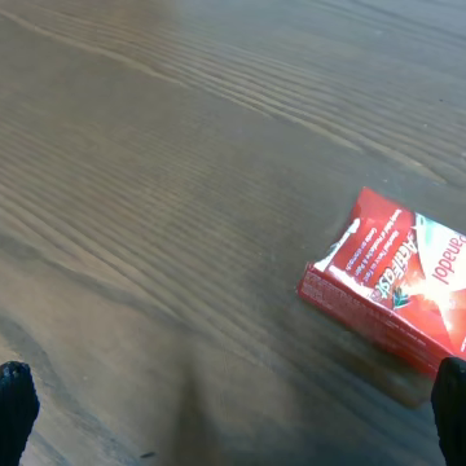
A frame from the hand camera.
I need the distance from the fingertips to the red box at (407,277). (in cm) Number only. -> 14.1
